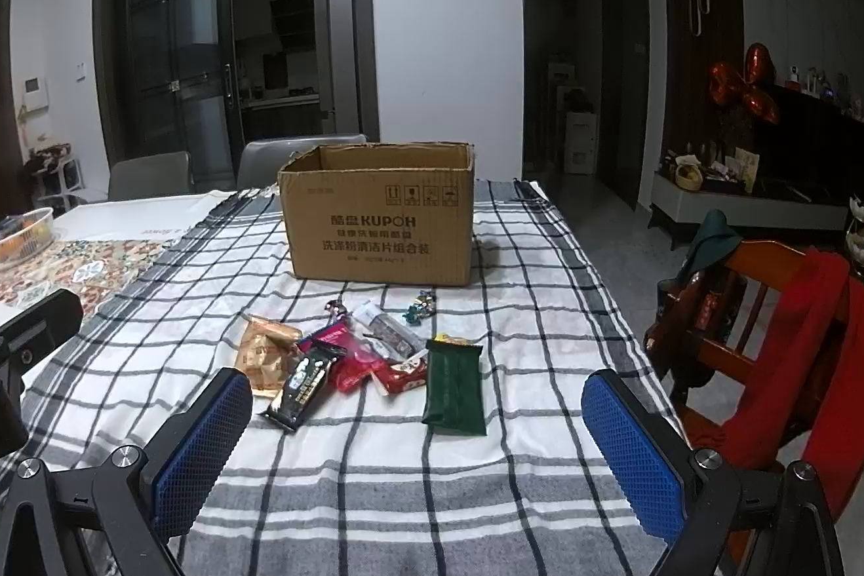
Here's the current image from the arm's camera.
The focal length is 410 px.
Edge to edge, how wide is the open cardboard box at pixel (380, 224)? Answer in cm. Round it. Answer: ~23 centimetres
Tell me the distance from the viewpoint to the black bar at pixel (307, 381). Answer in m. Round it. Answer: ~0.33 metres
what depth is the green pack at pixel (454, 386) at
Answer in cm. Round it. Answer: ~32 centimetres
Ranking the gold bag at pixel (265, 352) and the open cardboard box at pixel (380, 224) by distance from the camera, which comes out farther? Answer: The open cardboard box
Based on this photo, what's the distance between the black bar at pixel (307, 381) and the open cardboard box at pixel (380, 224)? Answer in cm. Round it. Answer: ~21 centimetres
